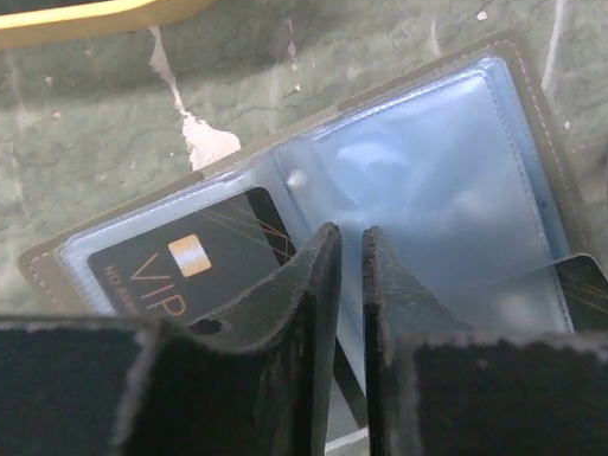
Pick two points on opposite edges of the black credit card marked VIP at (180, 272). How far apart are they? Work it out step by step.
Real span ≈ 5.4 cm
Edges: (111, 301), (284, 229)
Span in pixels = √((284 - 111)² + (301 - 229)²) = 187 px
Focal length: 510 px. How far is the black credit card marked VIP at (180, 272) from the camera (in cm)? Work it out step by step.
Depth = focal length · real span / span in pixels = 510 · 5.4 / 187 = 14.7 cm
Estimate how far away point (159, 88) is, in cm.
14.5
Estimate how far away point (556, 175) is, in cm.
16.3
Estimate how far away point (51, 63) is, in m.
0.140
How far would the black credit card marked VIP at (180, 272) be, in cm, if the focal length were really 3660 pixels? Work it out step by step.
Depth = focal length · real span / span in pixels = 3660 · 5.4 / 187 = 105.7 cm
